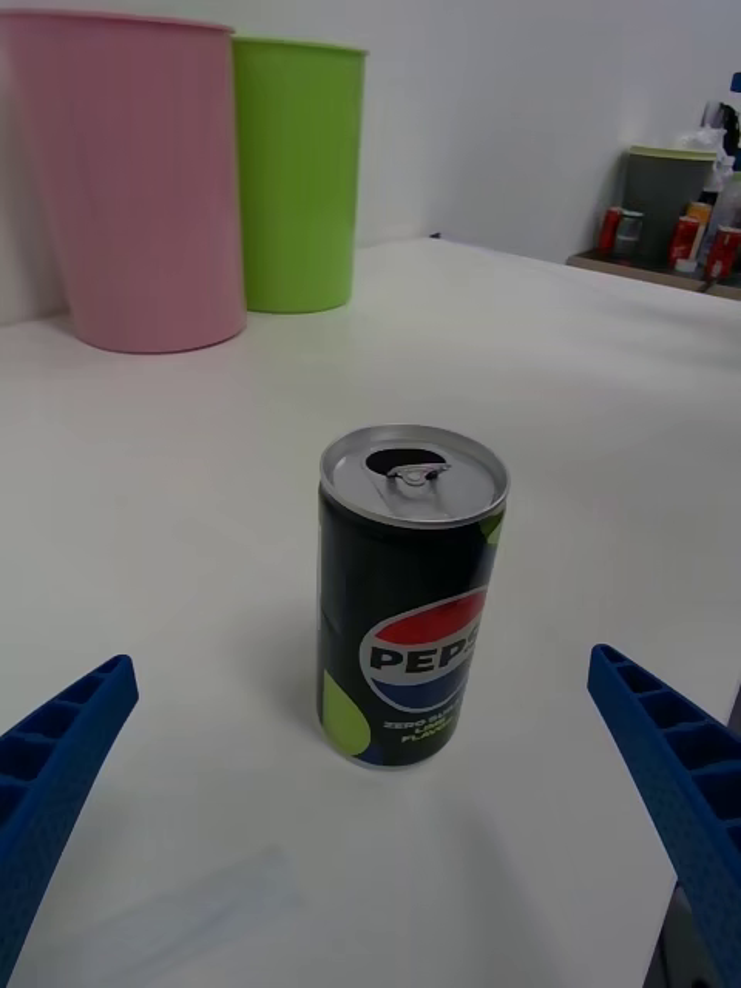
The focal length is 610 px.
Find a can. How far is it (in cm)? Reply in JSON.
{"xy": [408, 544], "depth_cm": 15.1}
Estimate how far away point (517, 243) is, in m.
1.185
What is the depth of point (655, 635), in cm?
25.8
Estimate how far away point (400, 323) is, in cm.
60.3
